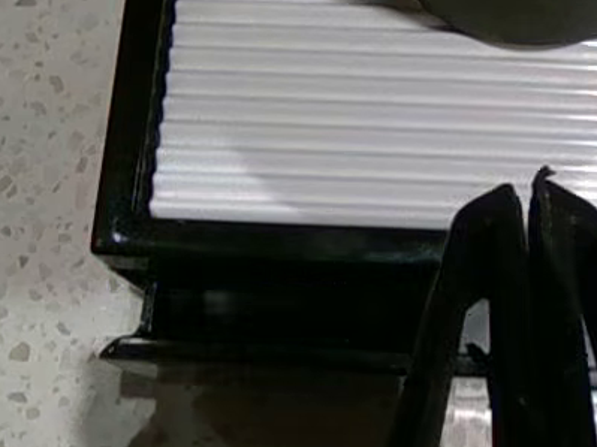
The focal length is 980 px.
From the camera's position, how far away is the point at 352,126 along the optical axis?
17.8cm

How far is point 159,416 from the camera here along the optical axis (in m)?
0.234

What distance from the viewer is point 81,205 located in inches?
9.94

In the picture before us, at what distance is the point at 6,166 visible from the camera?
0.848ft

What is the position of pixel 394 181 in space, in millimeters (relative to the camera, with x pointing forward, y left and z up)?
(174, -17, 7)

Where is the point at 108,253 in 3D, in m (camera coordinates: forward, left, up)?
(0.178, 0.033, -0.005)

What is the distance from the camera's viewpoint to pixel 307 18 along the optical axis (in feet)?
0.611

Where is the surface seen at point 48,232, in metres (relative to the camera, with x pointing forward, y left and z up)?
(0.251, 0.060, -0.002)

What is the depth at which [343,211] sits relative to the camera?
0.571 ft

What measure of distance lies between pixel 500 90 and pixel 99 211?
7.5cm

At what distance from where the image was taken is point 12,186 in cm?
25.6

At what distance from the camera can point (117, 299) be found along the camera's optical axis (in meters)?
0.244

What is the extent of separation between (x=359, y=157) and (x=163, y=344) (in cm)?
5.0

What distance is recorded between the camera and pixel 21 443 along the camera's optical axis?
23.6 centimetres

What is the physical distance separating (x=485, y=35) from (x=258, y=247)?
0.056 m
